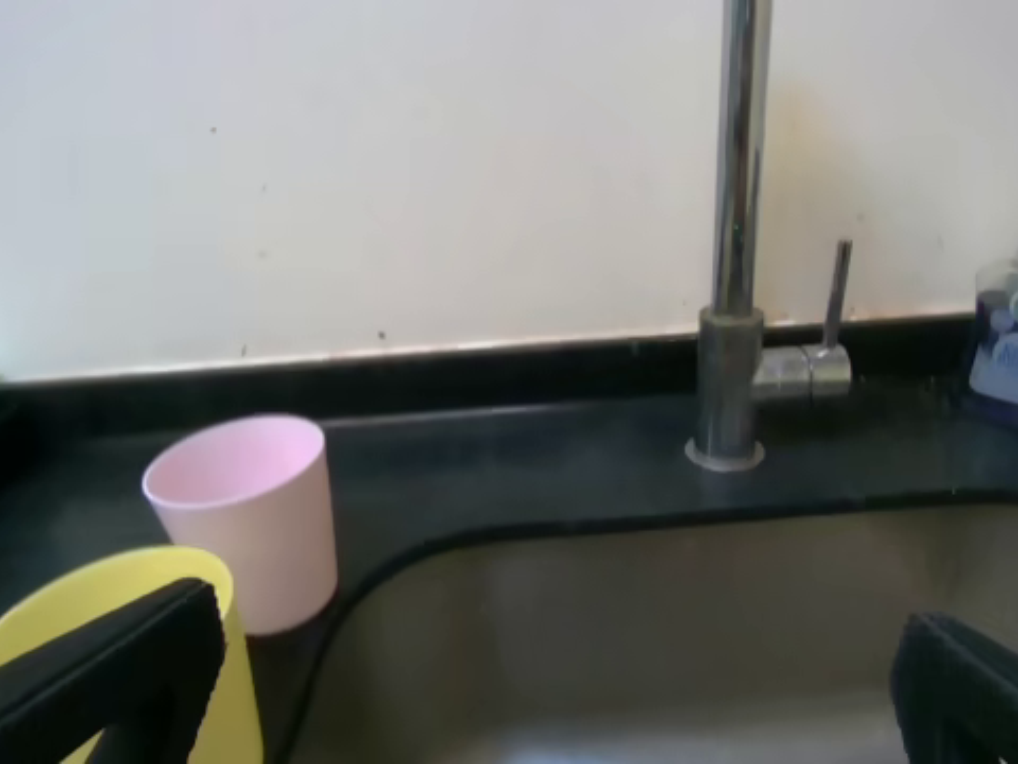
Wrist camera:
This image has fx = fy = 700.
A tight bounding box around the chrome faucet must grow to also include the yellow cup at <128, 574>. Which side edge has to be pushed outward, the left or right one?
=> left
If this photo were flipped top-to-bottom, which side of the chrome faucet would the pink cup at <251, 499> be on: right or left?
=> left
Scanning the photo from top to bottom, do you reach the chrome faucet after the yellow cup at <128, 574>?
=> no
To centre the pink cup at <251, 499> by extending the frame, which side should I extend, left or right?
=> left
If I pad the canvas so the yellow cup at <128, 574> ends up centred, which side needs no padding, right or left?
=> right
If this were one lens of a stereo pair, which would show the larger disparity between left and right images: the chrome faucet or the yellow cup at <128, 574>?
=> the yellow cup
